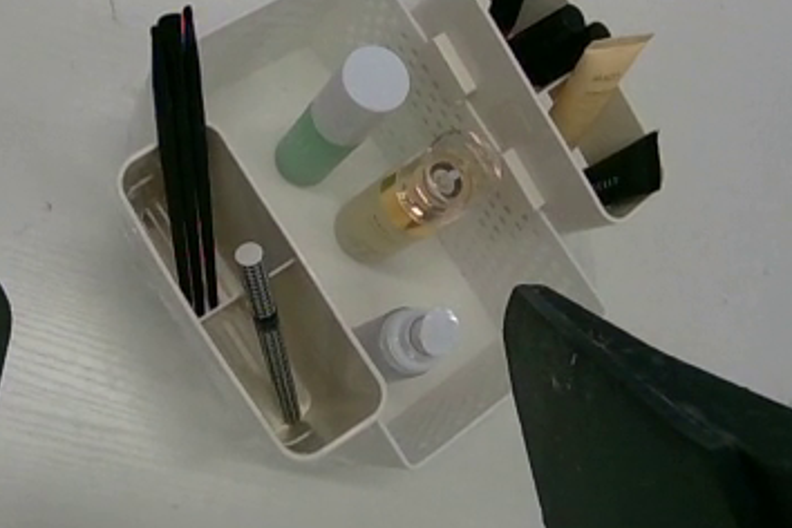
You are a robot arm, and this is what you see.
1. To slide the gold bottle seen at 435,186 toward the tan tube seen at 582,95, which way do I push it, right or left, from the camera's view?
right
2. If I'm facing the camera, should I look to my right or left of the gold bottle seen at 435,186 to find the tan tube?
left
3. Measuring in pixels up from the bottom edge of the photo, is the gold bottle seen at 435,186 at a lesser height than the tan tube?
yes
